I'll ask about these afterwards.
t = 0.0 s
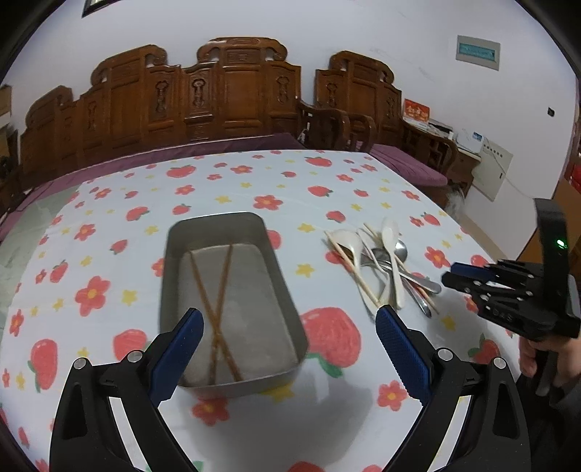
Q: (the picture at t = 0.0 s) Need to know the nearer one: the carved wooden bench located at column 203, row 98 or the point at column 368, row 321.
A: the point at column 368, row 321
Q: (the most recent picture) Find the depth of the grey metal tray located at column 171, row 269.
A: approx. 23.0 cm
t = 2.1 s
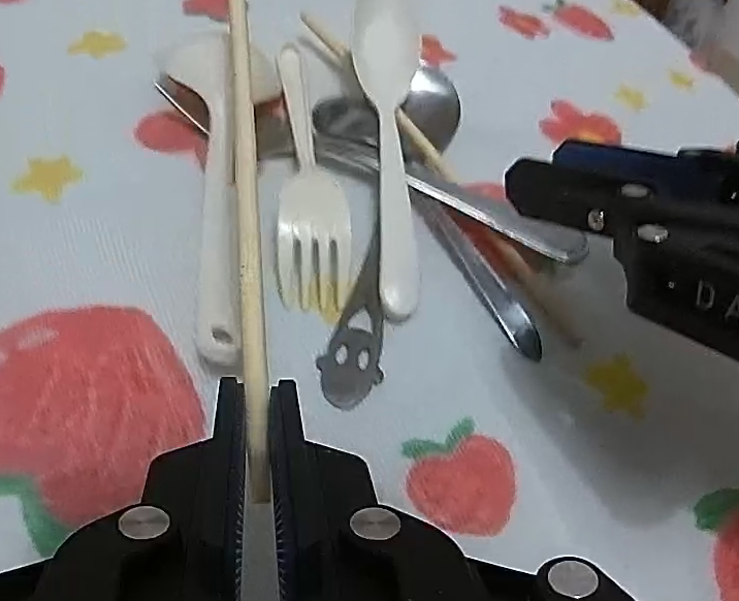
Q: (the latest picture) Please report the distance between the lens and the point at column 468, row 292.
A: approx. 22.4 cm
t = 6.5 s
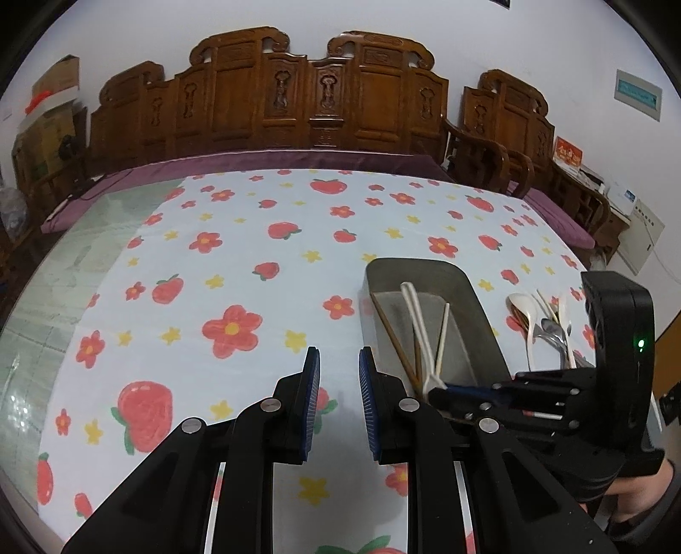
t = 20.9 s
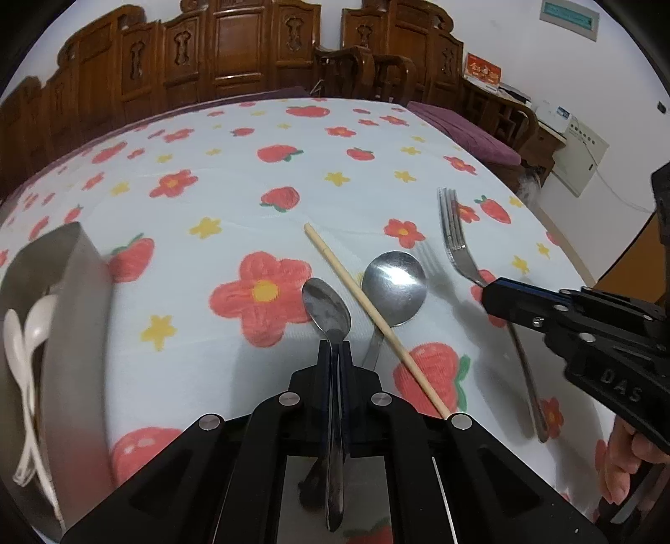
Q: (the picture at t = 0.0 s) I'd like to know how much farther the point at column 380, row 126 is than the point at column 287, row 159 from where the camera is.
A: approx. 72.2 cm
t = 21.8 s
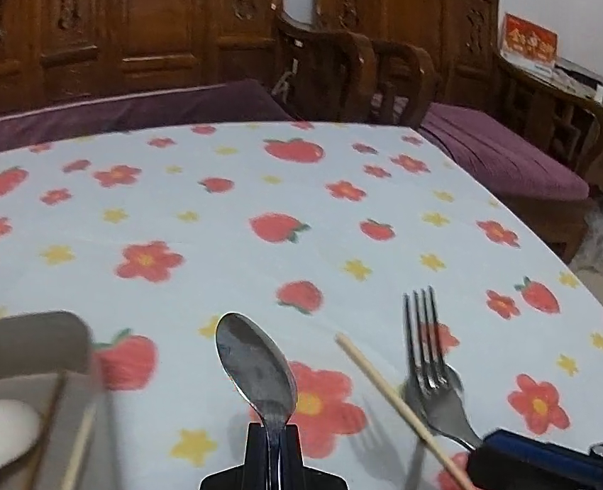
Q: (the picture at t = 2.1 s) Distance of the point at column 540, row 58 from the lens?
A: approx. 34.0 cm
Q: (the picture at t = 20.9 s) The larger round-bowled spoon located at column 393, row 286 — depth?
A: approx. 15.1 cm
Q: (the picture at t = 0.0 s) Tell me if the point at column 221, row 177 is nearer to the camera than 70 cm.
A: yes
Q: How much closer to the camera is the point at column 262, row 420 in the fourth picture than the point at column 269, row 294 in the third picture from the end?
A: 24.0 cm
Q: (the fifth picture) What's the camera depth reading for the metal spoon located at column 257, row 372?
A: approx. 13.7 cm
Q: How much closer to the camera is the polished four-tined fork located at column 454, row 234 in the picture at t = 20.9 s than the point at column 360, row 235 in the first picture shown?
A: 21.3 cm
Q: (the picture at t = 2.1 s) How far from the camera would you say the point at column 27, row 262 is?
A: approx. 18.7 cm
